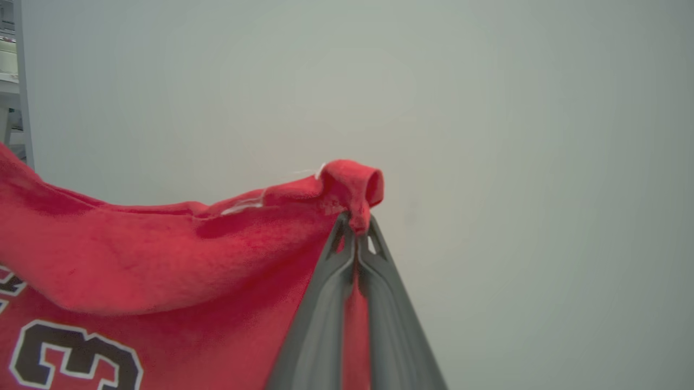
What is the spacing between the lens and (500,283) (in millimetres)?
377

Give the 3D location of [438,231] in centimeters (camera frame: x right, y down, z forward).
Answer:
(13.6, 5.4, 38.4)

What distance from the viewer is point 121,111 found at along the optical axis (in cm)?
42.9

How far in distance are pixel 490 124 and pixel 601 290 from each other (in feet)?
0.91

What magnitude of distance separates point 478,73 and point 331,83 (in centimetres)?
20.7

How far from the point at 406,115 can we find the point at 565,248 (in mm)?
287

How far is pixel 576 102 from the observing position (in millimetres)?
355

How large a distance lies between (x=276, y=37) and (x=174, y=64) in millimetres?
167

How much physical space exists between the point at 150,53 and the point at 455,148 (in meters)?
0.49

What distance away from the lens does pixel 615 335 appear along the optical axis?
0.35 meters

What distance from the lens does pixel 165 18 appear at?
0.40 m

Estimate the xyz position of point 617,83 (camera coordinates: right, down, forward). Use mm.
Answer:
(378, -153, 349)

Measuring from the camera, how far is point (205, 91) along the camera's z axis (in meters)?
0.41

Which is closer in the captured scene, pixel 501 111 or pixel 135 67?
pixel 501 111

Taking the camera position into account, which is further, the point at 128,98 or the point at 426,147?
the point at 128,98

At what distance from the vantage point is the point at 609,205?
13.92 inches

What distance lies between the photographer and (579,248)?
35.6 cm

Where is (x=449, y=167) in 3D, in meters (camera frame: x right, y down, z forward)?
(0.147, -0.037, 0.374)

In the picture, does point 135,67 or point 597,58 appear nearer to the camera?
point 597,58

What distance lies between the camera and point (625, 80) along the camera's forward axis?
34.7 cm

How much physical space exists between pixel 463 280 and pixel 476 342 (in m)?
0.10
